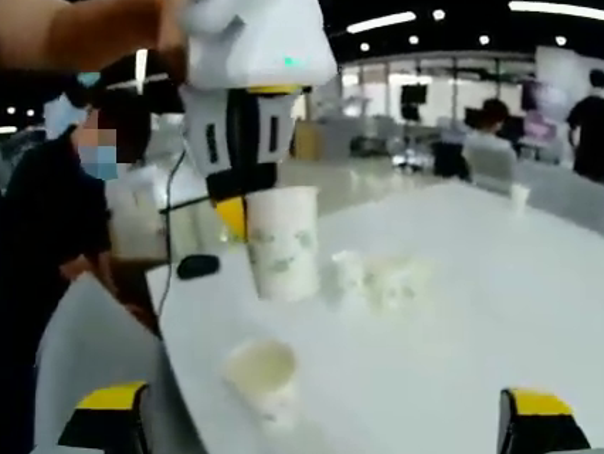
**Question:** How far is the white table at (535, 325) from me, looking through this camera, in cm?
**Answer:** ~38.4 centimeters

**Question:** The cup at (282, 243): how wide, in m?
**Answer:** ~0.073 meters

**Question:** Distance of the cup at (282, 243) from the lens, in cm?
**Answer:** ~29.7 centimeters

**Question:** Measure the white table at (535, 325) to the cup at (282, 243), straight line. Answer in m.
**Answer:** ~0.416 meters

